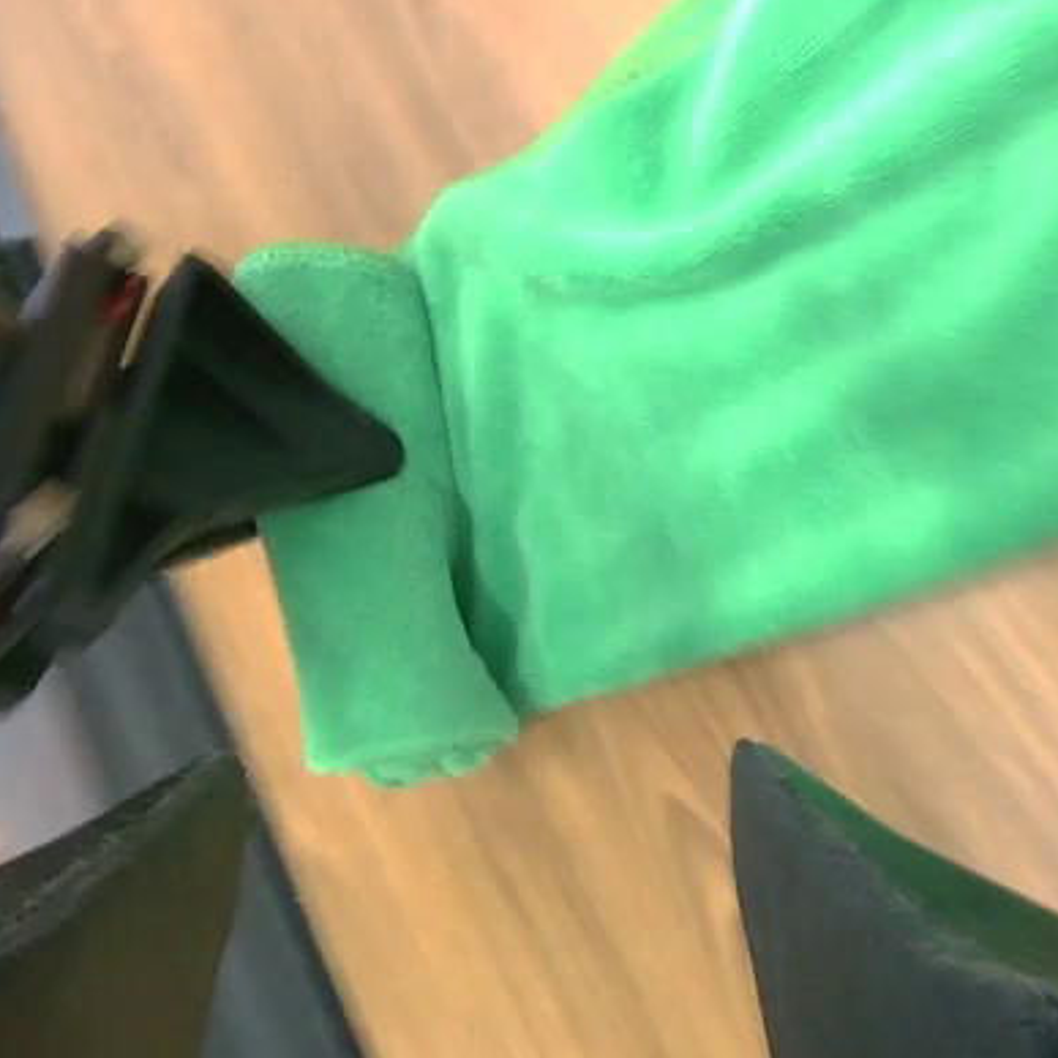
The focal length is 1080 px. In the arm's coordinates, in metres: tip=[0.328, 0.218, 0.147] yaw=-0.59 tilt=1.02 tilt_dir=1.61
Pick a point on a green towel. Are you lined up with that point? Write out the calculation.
Green towel: pixel (903, 271)
Going straight down, the gripper lands at: (882, 668)
Error right in the picture ~ 0.006 m
Error up in the picture ~ 0.082 m
Picture right, in the arm's axes = (cos(yaw), sin(yaw)) = (cos(-0.59), sin(-0.59)) = (0.831, -0.556)
Picture up, in the arm's axes = (-sin(yaw), cos(yaw)) = (0.556, 0.831)
Move = error right * picture right + error up * picture up = 0.006 * (0.831, -0.556) + 0.082 * (0.556, 0.831) = (0.051, 0.065) m
New position = tip + move = (0.328, 0.218) + (0.051, 0.065) = (0.379, 0.283) m
Distance to move = sqrt(0.051**2 + 0.065**2) = 0.083 m
Lined up (within 0.02 m)? 0.083 >= 0.02, so no
